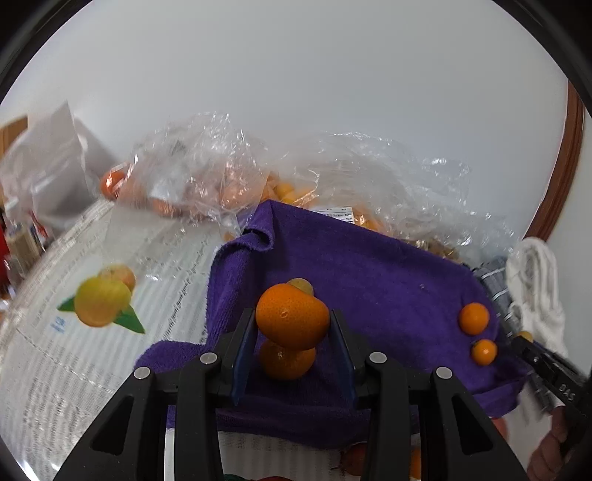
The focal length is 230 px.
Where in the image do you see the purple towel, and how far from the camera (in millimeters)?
(370, 273), 250 millimeters

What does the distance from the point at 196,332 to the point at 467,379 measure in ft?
0.865

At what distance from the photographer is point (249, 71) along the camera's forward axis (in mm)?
249

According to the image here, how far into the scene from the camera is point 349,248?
0.260 metres

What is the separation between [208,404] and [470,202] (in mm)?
520

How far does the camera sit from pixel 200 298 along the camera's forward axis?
0.553 ft

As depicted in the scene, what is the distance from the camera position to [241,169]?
0.784 feet

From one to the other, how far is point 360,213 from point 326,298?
0.136 metres

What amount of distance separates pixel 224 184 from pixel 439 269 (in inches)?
11.81

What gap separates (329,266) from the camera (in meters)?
0.239

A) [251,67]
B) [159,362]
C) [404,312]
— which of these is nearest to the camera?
[159,362]

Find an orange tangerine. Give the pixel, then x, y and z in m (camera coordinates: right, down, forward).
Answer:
(292, 316), at (0.000, 0.027, 0.101)

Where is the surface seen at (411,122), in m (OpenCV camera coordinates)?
(0.192, -0.218, 0.285)

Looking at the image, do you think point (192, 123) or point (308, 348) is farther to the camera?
point (192, 123)

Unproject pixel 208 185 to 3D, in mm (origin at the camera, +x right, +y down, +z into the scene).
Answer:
(-89, -75, 220)

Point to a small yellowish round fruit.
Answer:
(302,286)

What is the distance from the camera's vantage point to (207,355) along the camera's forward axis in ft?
0.247

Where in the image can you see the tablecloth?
(99, 303)

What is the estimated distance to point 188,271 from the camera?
0.185m

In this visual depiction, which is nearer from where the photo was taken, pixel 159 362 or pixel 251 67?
pixel 159 362

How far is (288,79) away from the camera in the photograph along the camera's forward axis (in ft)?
0.846
